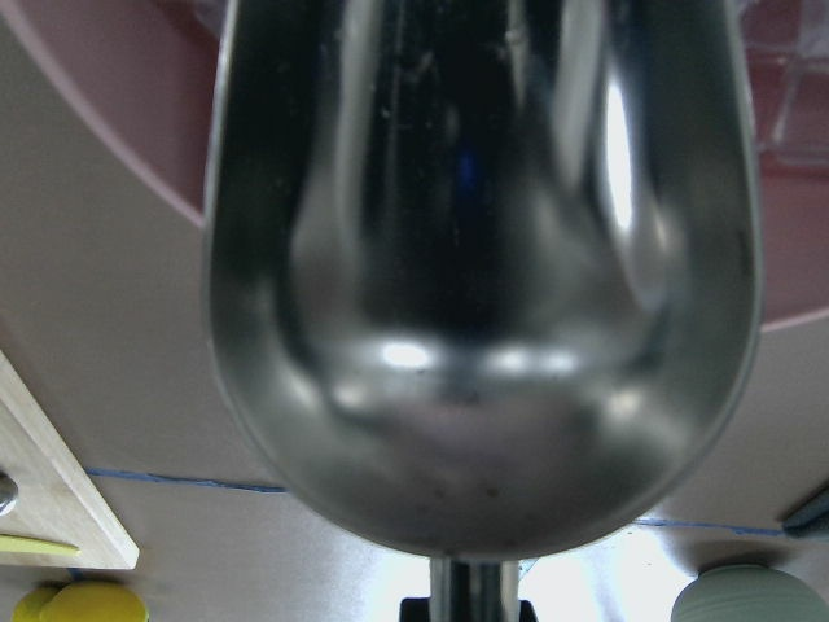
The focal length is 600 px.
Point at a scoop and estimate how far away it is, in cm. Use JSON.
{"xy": [485, 232], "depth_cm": 9.2}
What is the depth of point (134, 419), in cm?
35.1
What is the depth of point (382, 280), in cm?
9.5
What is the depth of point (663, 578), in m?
0.534
